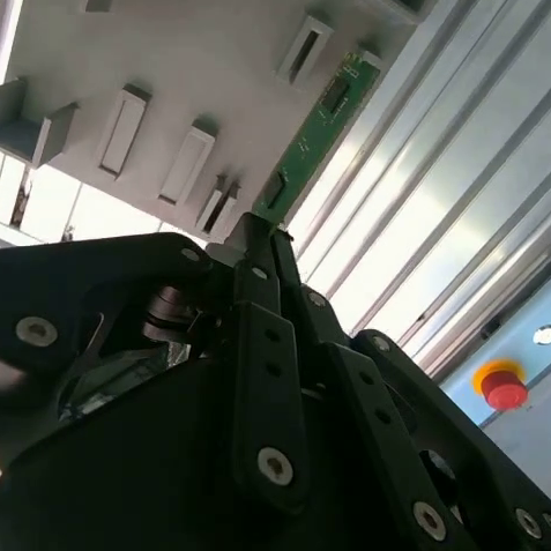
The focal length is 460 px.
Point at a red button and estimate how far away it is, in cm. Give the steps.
Pixel: (504, 392)
Opposite edges: (502, 371), (507, 410)
Size in pixels = √((507 − 502)² + (410 − 371)²) = 39 px
True size ≈ 2.9 cm
Depth = focal length × true size / size in pixels = 460 × 2.9 / 39 = 34.2 cm
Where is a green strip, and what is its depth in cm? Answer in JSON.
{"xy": [350, 86], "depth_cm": 16.2}
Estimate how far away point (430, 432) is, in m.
0.104
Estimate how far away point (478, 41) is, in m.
0.264
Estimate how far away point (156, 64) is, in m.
0.274
